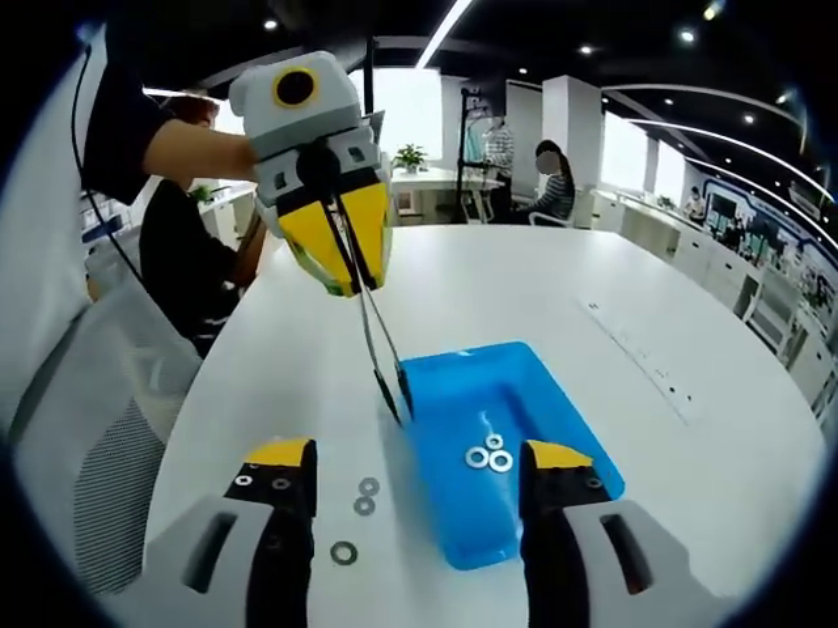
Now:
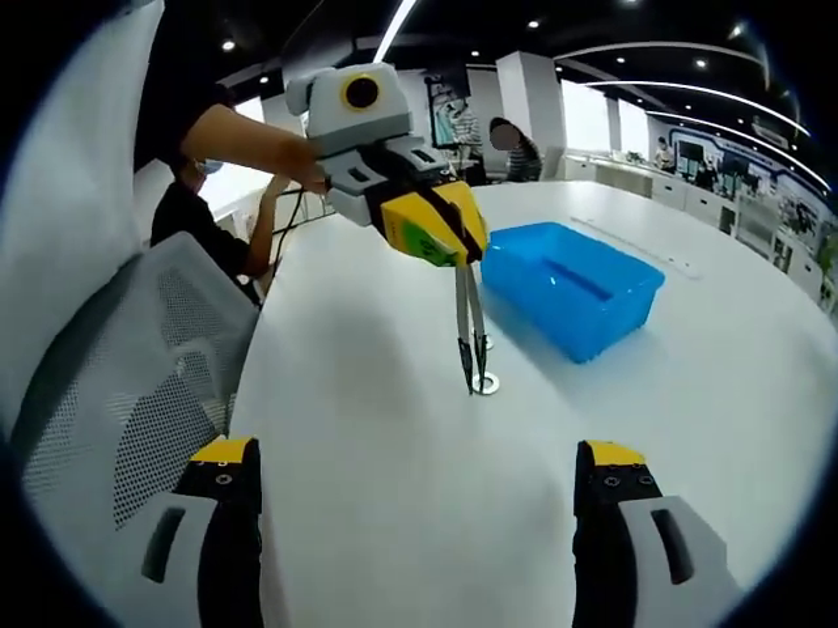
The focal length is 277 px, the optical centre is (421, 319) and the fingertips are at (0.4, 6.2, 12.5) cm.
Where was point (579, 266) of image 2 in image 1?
[536, 410]
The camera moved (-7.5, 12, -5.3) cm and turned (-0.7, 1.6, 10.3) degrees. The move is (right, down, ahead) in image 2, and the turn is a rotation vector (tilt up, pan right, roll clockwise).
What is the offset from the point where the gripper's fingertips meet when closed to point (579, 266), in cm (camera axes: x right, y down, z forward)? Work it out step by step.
In image 1: (536, 410)
Lens distortion: too large to triangulate
Depth ~ 27.8 cm
Right of the camera ~ 18.3 cm
Down from the camera ~ -6.1 cm
Offset = (right, down, depth) - fingertips = (18.3, -6.1, 27.8) - (0.4, 6.2, 12.5) = (17.9, -12.3, 15.3) cm
If I closed now, would that point be between the fingertips? no
